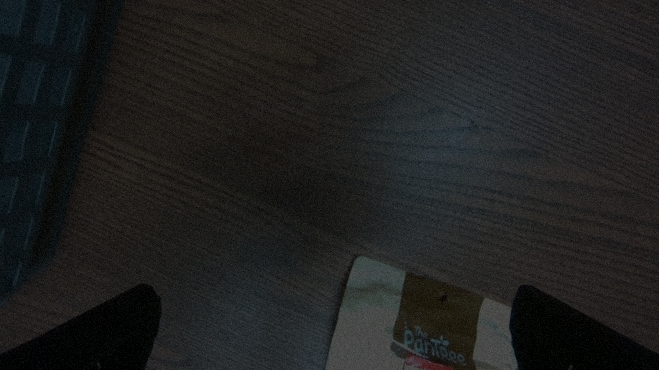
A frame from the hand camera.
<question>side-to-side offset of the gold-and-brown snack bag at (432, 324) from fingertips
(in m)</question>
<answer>0.081 metres to the right</answer>
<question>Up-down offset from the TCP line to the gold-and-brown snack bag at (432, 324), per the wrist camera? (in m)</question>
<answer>0.142 metres down</answer>
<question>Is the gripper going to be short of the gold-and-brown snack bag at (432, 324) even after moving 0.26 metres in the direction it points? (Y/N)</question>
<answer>N</answer>
